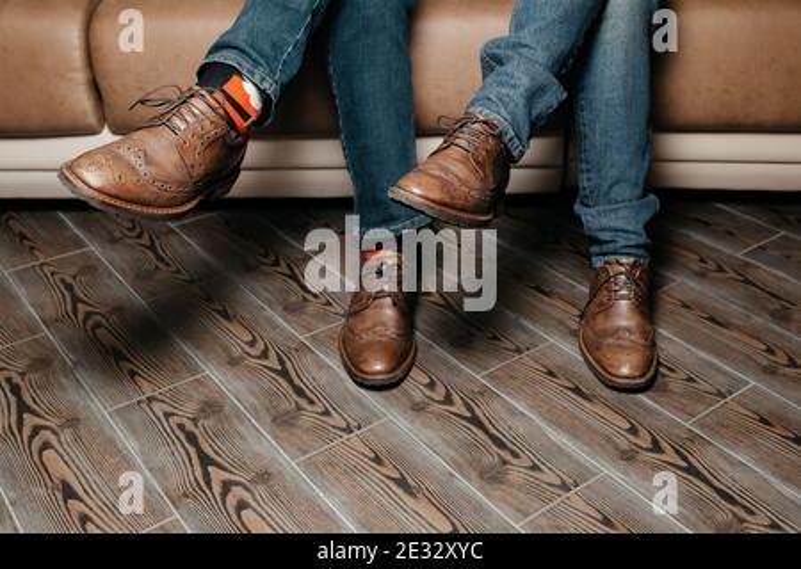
In this image, the depth of the brown leather shoe @ [162, 160] is roughly 182 cm.
In this image, the depth of the shoe sole @ [137, 208] is roughly 181 cm.
In this image, the depth of the orange sock @ [241, 102] is roughly 189 cm.
